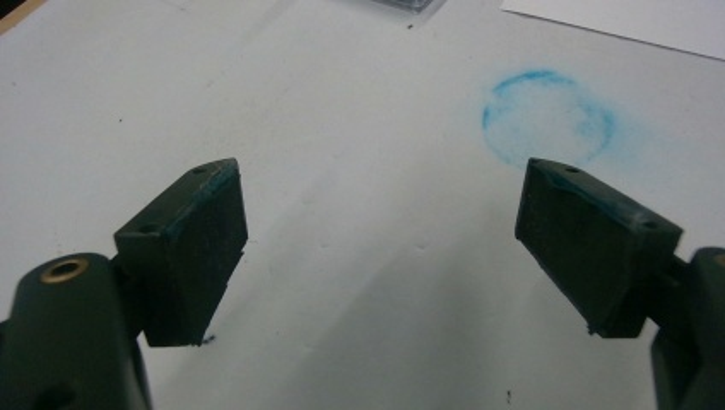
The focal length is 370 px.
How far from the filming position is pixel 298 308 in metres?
0.132

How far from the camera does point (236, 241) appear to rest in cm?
10.1

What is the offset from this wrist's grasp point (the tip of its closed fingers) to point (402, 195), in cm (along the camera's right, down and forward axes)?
(1.1, 0.1, 3.5)

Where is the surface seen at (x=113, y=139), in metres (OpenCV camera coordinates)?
(-0.137, -0.036, 0.203)

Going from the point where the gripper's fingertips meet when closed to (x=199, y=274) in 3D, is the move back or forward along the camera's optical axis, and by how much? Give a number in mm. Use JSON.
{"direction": "back", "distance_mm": 28}

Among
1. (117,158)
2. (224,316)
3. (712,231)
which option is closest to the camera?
(712,231)

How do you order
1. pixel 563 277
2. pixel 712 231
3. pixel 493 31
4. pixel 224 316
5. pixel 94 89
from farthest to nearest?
pixel 94 89 → pixel 493 31 → pixel 224 316 → pixel 712 231 → pixel 563 277

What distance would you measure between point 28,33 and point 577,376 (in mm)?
418

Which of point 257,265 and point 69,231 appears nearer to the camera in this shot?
point 257,265

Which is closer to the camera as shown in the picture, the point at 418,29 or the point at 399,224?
the point at 399,224

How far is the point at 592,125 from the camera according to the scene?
0.447 ft

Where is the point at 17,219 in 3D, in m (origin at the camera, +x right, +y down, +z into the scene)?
(-0.180, 0.007, 0.192)

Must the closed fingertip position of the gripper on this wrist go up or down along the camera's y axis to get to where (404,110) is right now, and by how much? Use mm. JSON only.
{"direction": "up", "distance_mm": 37}

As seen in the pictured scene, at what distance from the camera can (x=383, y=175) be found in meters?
0.149

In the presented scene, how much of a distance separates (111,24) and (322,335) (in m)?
0.279

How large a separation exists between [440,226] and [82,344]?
0.106 meters

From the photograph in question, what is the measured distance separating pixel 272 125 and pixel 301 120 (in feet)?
0.049

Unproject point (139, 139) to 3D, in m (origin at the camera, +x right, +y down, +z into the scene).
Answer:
(-0.120, -0.035, 0.197)

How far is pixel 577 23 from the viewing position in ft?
0.523

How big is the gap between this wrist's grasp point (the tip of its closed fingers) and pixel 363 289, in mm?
41

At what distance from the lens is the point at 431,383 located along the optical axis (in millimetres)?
111

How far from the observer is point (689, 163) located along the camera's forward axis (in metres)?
0.121

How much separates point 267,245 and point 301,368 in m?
0.049

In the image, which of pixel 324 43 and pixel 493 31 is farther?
pixel 324 43

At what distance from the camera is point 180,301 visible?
73mm

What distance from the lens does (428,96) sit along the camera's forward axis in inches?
6.37
